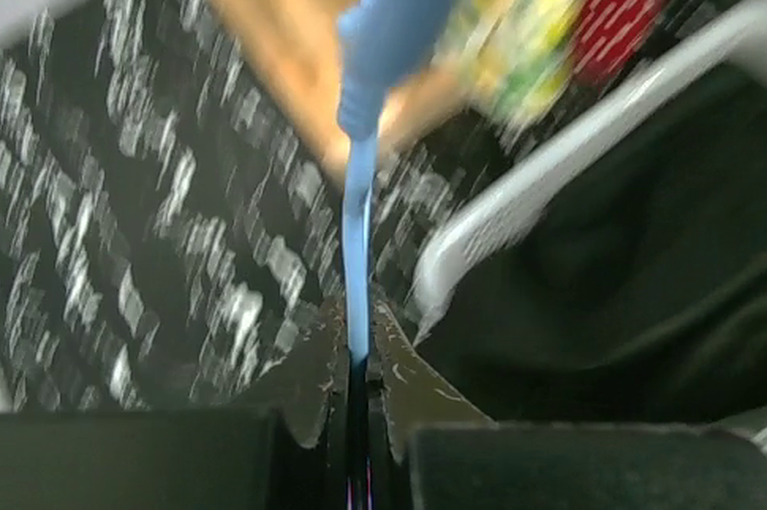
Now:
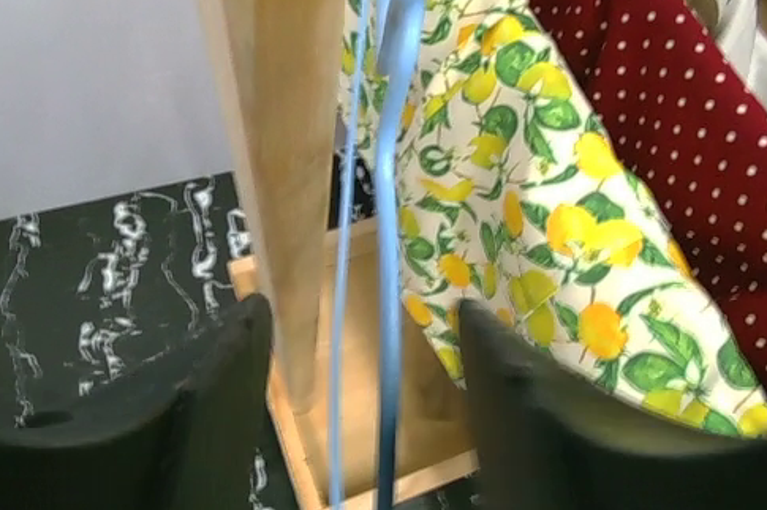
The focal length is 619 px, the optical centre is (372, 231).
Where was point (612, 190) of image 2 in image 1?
out of view
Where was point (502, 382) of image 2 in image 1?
on the gripper
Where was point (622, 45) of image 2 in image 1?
out of view
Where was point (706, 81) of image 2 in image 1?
out of view
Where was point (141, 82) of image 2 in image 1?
out of view
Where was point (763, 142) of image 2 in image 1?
out of view
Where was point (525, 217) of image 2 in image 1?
out of view
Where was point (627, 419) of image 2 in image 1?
on the gripper
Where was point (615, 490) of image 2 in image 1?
on the gripper
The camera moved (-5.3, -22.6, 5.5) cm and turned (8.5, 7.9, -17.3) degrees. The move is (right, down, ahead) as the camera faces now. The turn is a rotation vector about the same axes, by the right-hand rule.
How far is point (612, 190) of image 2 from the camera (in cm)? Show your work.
Match in image 1: out of view, so can't triangulate
Estimated depth ~ 25.9 cm
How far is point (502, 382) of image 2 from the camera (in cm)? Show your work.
Match in image 1: it moves with the camera, so can't triangulate
Estimated depth ~ 9.8 cm
